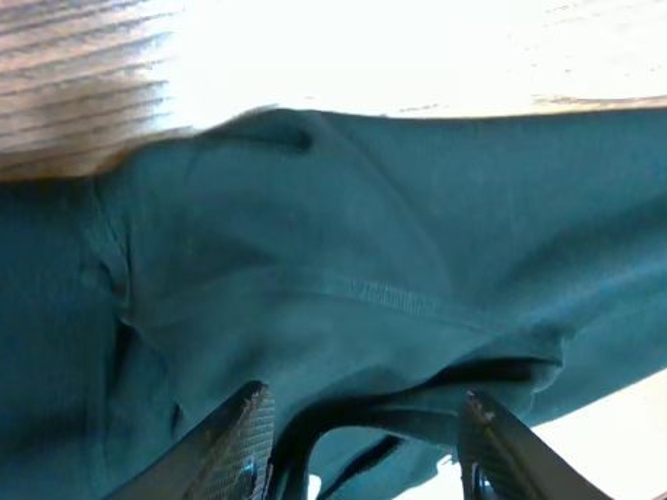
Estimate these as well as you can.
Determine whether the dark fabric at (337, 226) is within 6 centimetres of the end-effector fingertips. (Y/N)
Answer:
N
